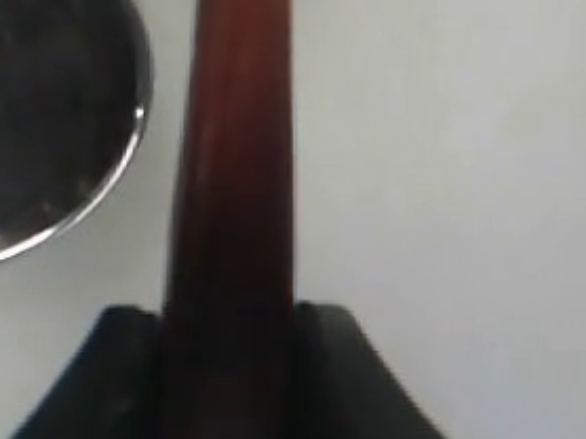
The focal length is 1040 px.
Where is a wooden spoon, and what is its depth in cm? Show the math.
Position in the image: (228, 296)
Endpoints: (189, 86), (290, 91)
Apparent size = sqrt((290 - 189)^2 + (91 - 86)^2) = 101 px
True size ≈ 1.0 cm
Depth = focal length * true size / apparent size = 1040 * 1.0 / 101 = 10.3 cm
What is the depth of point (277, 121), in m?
0.105
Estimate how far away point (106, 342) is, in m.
0.104
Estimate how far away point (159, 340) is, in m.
0.106
